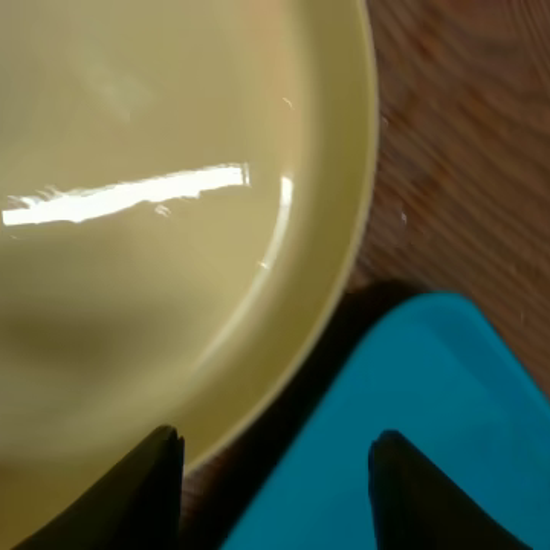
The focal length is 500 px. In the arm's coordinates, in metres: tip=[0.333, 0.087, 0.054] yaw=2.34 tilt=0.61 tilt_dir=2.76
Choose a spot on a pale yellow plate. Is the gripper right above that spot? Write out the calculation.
Pale yellow plate: at (81, 165)
Going straight down, the gripper lands at: (173, 360)
Offset right in the image ≈ -0.020 m
Offset up in the image ≈ 0.053 m
Image right, in the arm's axes = (cos(yaw), sin(yaw)) = (cos(2.34), sin(2.34)) = (-0.696, 0.718)
Image up, in the arm's axes = (-sin(yaw), cos(yaw)) = (-0.718, -0.696)
Move = offset right * image right + offset up * image up = -0.020 * (-0.696, 0.718) + 0.053 * (-0.718, -0.696) = (-0.024, -0.051) m
New position = tip + move = (0.333, 0.087) + (-0.024, -0.051) = (0.309, 0.036) m
Distance to move = sqrt((-0.024)^2 + (-0.051)^2) = 0.056 m
Lined up (within 0.02 m)? 0.056 >= 0.02, so no
